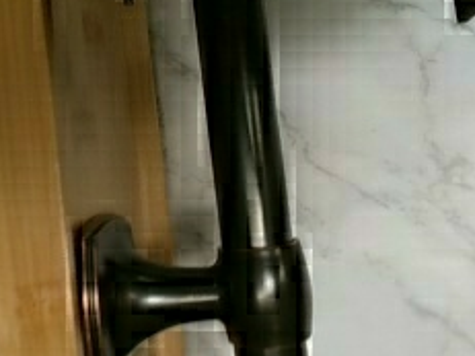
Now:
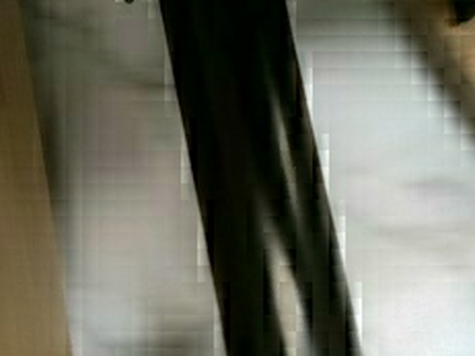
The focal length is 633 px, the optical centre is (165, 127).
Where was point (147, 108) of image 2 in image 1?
[392, 23]
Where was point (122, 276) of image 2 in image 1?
[366, 145]
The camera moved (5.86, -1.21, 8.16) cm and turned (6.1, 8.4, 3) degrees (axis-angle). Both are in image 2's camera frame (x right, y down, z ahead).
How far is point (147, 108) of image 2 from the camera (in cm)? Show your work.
Same point in image 1: (392, 23)
Lens distortion: small
Corrected for the turn = (392, 23) rotated by (-6.1, -8.4, -3) degrees = (286, 85)
Parallax in x = 286 - 147 = 139 px
Pixels from centre = 286 - 165 = 121 px
Depth = (focal length * move right - pixels from centre * move ahead) / parallax = (633 * 5.86 - 121 * 8.16) / 139 = (3709.38 - 987.36) / 139 = 2722.02 / 139 = 19.6 cm
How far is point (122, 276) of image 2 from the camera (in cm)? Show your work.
Same point in image 1: (366, 145)
Lens distortion: small
Corrected for the turn = (366, 145) rotated by (-6.1, -8.4, -3) degrees = (271, 203)
Parallax in x = 271 - 122 = 149 px
Pixels from centre = 271 - 165 = 106 px
Depth = (focal length * move right - pixels from centre * move ahead) / parallax = (633 * 5.86 - 106 * 8.16) / 149 = (3709.38 - 864.96) / 149 = 2844.42 / 149 = 19.1 cm
